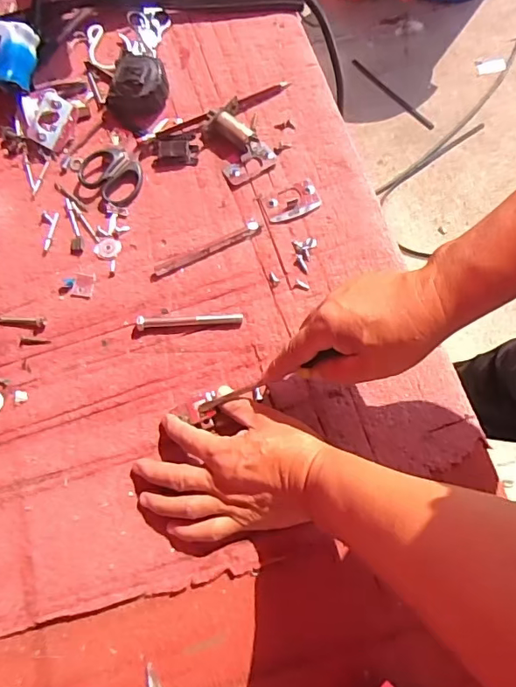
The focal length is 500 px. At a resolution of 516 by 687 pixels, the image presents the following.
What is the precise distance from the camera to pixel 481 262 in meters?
0.313

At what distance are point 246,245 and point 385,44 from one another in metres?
1.235

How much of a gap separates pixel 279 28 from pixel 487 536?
1.857ft

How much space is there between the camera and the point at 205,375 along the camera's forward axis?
46.6cm

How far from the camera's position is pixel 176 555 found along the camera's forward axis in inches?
16.64

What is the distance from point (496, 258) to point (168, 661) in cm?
38.9

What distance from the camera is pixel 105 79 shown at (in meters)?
0.564

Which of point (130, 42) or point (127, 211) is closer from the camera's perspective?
point (127, 211)

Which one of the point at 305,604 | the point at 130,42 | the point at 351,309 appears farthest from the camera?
the point at 130,42

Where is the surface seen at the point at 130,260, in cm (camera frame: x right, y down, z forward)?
(-12.8, -8.4, 50.2)

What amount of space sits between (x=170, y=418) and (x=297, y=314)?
6.03 inches

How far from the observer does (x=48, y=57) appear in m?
0.572

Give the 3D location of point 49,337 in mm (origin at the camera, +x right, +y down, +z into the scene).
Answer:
(-201, -5, 483)

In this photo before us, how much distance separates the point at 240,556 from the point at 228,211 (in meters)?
0.327

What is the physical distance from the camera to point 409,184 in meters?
1.289

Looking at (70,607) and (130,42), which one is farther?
(130,42)

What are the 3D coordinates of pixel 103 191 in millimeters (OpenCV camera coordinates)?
(-159, -156, 515)

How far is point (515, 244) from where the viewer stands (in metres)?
0.300

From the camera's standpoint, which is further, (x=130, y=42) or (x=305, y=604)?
(x=130, y=42)

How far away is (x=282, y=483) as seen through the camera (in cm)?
38.4

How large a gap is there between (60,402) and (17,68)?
1.154ft

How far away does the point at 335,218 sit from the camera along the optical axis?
504mm

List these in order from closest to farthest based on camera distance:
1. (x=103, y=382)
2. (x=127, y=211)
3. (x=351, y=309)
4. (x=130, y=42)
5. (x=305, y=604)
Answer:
1. (x=351, y=309)
2. (x=305, y=604)
3. (x=103, y=382)
4. (x=127, y=211)
5. (x=130, y=42)
